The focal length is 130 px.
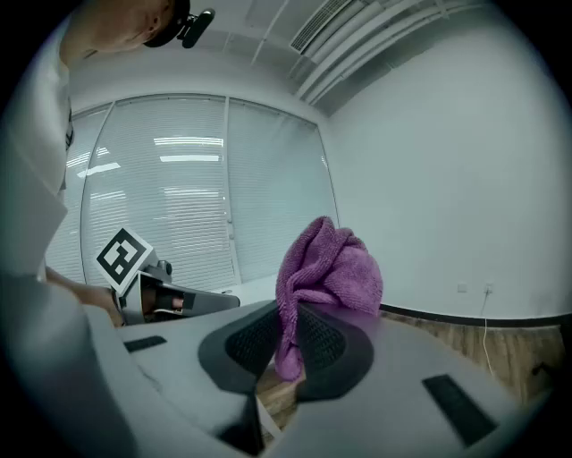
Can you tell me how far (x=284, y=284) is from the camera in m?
0.097

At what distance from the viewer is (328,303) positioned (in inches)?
3.60

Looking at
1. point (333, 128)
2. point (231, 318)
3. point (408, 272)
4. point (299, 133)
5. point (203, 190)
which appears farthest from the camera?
point (333, 128)

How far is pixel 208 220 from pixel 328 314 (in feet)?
2.965

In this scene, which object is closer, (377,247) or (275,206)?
(275,206)

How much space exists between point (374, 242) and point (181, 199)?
5.444 ft

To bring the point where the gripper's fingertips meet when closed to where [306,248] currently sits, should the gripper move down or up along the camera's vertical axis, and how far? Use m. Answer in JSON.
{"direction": "up", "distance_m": 0.040}

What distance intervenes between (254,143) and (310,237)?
122.8 cm

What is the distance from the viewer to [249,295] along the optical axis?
638 millimetres

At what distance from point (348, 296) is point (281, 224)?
101.1 centimetres

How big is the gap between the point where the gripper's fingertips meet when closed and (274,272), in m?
0.951

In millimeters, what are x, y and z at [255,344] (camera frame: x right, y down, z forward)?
(-20, 70, 68)

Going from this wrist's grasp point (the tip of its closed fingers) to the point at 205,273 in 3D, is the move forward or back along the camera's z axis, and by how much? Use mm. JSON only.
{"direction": "forward", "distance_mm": 645}

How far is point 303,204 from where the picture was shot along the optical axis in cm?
122.2

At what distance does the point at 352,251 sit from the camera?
0.099 meters

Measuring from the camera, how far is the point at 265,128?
1098mm

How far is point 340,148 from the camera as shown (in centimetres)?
145.0

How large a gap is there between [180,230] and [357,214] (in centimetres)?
154.8

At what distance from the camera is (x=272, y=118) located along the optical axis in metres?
1.144

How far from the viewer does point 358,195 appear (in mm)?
1311

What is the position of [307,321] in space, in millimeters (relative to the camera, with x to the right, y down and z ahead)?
(14, 62, 82)

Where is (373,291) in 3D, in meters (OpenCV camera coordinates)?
(0.065, 0.045, 0.087)

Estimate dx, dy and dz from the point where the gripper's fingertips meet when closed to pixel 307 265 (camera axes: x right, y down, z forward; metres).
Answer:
(0.023, -0.027, -0.004)

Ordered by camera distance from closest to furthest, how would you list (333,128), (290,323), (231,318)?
(231,318)
(290,323)
(333,128)

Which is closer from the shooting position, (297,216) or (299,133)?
(297,216)

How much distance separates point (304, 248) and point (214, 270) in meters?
0.864

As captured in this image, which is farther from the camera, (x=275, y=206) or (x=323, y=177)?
(x=323, y=177)
